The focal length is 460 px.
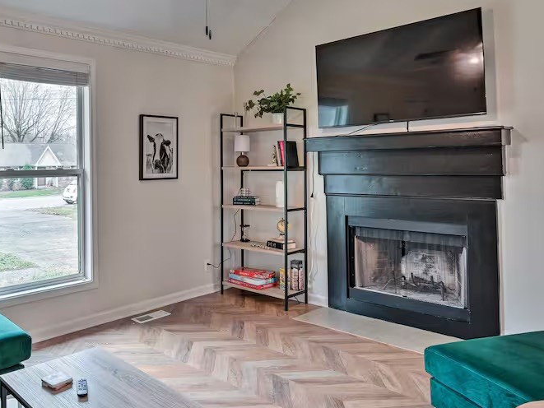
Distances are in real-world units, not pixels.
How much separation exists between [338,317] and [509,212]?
5.13 ft

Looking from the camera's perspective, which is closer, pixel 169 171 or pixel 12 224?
pixel 12 224

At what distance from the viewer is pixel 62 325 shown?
3.53 metres

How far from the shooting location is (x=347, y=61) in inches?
159

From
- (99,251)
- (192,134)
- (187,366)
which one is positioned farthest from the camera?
(192,134)

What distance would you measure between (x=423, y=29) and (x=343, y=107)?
83 centimetres

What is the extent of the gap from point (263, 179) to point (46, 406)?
11.1ft

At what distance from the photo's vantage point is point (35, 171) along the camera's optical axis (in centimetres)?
333

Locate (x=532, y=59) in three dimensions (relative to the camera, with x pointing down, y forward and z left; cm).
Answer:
(-96, 335, -169)

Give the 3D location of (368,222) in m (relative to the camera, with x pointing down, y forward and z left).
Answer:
(0.15, 4.13, -0.79)

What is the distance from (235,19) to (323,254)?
2352 mm

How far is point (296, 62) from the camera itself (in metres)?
4.46

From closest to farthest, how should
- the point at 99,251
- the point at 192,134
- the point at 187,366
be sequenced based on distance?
the point at 187,366 < the point at 99,251 < the point at 192,134

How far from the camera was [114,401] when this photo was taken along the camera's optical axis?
1816mm

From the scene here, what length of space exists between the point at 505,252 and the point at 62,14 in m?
3.67

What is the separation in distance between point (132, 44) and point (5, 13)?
112 cm

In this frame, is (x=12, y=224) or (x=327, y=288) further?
(x=327, y=288)

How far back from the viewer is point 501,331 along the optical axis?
358 centimetres

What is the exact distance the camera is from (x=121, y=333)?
3626 mm

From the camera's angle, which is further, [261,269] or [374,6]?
[261,269]

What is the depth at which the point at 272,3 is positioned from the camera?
4.33 metres

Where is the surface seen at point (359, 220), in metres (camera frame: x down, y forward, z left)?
(0.13, 4.18, -0.72)

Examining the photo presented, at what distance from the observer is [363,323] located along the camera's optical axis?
4.08 m
